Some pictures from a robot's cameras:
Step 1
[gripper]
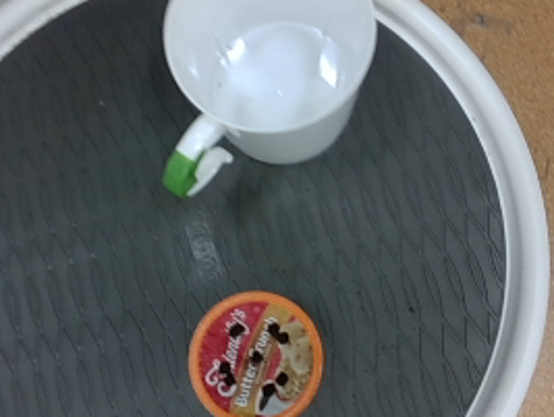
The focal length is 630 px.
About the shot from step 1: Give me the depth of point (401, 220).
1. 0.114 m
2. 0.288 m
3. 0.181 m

2

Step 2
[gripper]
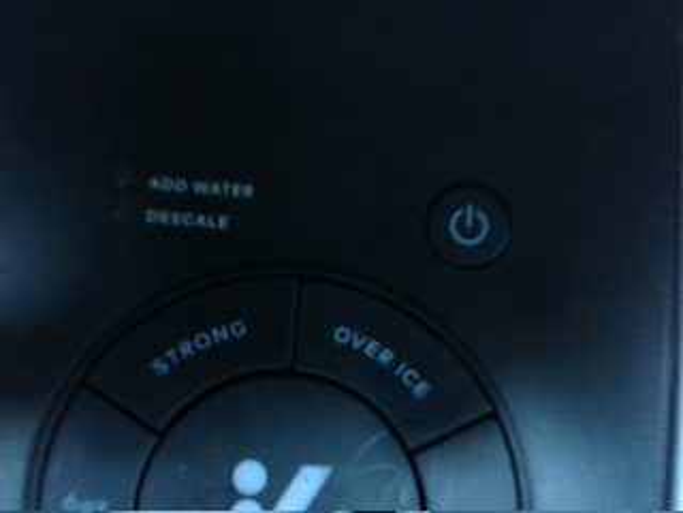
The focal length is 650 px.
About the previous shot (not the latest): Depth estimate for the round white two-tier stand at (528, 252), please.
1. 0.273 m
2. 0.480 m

1

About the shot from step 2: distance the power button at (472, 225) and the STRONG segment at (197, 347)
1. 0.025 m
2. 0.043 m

2

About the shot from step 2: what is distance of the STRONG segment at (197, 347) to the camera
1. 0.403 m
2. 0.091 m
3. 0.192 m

2

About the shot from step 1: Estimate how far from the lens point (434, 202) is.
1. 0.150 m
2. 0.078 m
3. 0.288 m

3

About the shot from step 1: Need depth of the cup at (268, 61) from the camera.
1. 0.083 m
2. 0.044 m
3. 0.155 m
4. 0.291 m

4

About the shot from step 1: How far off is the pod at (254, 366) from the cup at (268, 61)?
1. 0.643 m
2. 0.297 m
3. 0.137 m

3

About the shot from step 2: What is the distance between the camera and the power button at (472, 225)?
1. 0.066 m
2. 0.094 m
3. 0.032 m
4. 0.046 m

2

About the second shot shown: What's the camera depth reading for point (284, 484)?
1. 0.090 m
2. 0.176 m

1

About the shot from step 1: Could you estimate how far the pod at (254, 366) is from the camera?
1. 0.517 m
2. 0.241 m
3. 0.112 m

2

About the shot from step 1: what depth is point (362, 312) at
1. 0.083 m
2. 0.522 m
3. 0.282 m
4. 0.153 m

3

